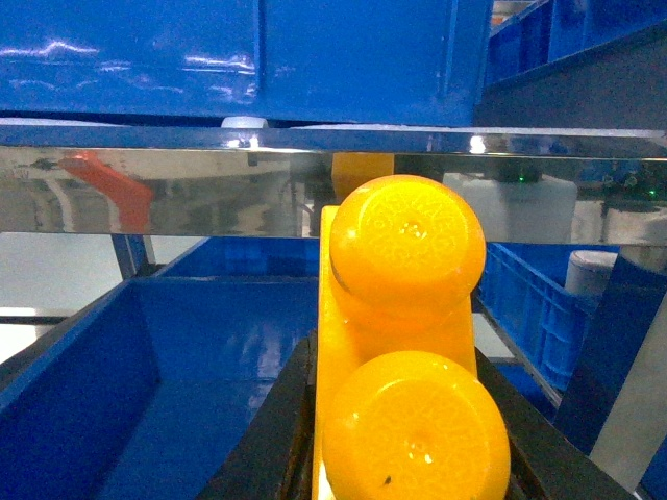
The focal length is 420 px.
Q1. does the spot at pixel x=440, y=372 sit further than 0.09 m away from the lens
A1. no

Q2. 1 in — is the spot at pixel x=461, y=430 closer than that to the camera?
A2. no

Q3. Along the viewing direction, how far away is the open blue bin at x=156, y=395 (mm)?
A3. 609 mm

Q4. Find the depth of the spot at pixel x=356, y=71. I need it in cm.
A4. 23.4 cm

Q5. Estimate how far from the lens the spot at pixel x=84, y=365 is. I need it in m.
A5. 0.459 m

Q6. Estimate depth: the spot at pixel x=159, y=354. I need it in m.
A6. 0.625 m

